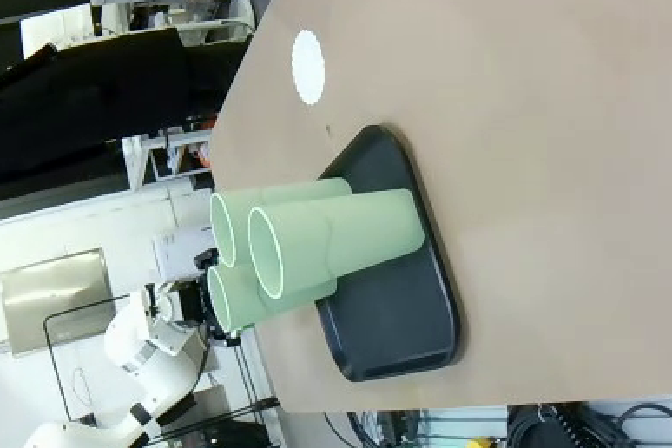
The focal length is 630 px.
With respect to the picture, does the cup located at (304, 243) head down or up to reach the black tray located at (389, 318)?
Down.

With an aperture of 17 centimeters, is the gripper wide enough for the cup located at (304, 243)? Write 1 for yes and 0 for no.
1

